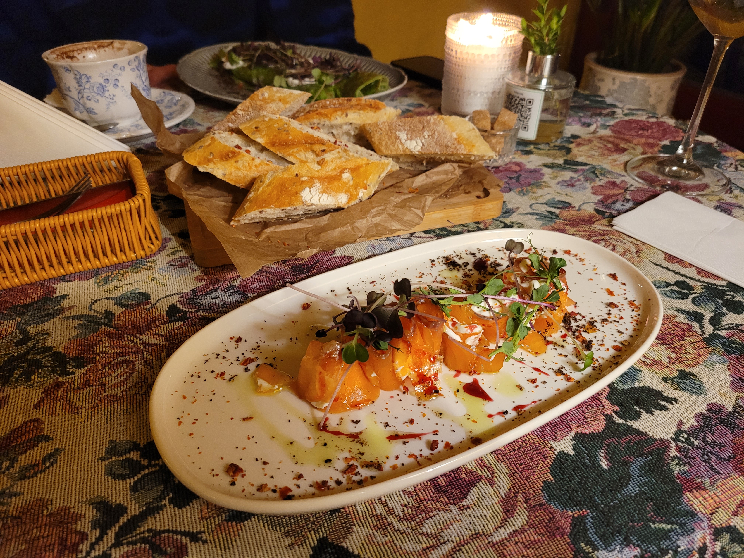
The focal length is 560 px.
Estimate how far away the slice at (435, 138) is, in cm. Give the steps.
Opposite edges: (360, 127), (494, 156)
Physical size ≈ 11.6 cm
Size in pixels = √((494 - 360)² + (156 - 127)²) = 137 px
Distance from the camera = focal length · physical size / size in pixels = 560 · 11.6 / 137 = 47.4 cm
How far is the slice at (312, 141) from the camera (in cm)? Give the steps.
Opposite edges: (264, 114), (391, 164)
Physical size ≈ 10.5 cm
Size in pixels = √((391 - 264)² + (164 - 114)²) = 136 px
Distance from the camera = focal length · physical size / size in pixels = 560 · 10.5 / 136 = 43.2 cm
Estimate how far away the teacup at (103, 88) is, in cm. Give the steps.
Opposite edges: (41, 56), (146, 56)
Physical size ≈ 10.3 cm
Size in pixels = 146 - 41 = 105 px
Distance from the camera = focal length · physical size / size in pixels = 560 · 10.3 / 105 = 54.9 cm
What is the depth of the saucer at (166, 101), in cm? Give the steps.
Opposite edges: (45, 102), (194, 102)
Physical size ≈ 15.2 cm
Size in pixels = 194 - 45 = 149 px
Distance from the camera = focal length · physical size / size in pixels = 560 · 15.2 / 149 = 57.1 cm
